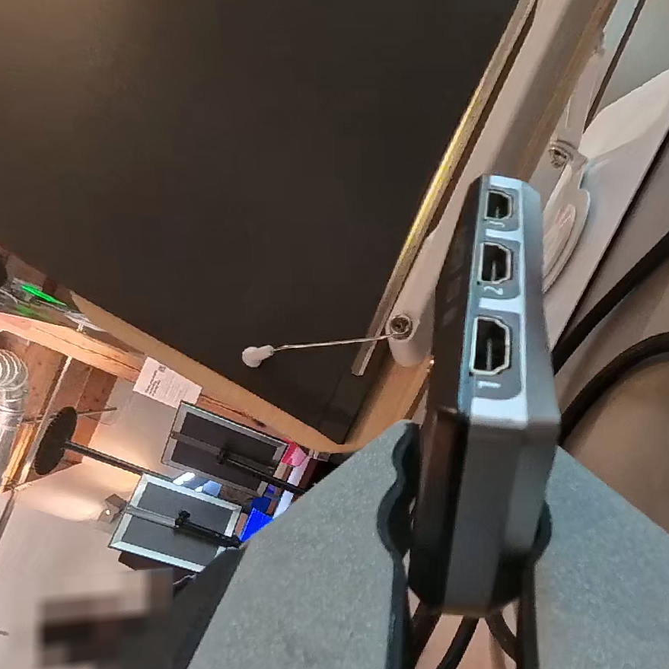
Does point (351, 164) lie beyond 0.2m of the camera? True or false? True
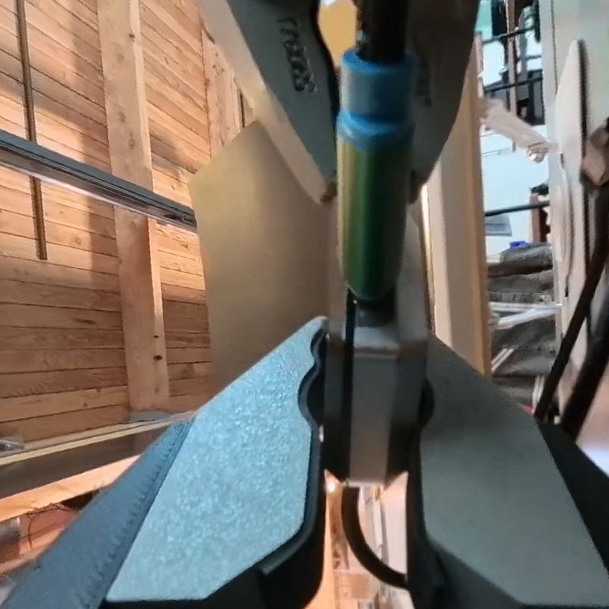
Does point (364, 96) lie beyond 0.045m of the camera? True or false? True
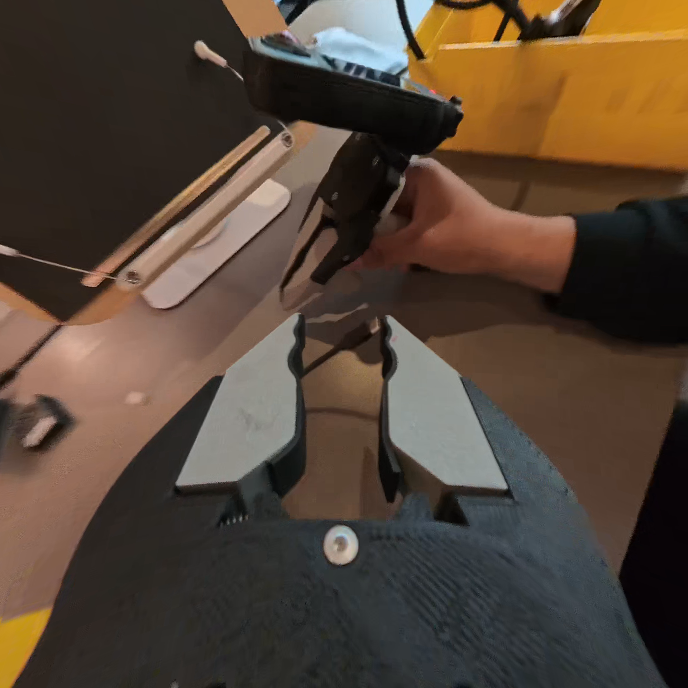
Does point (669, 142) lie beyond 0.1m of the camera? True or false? True
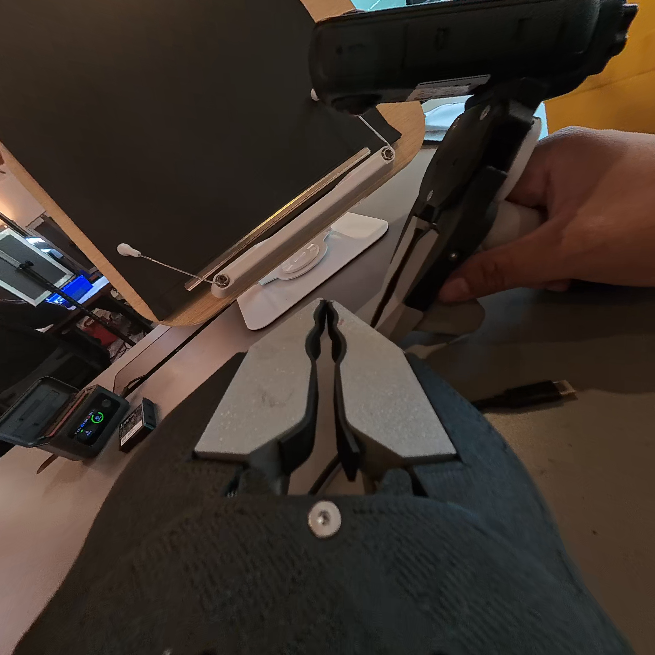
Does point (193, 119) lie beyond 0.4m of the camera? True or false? False
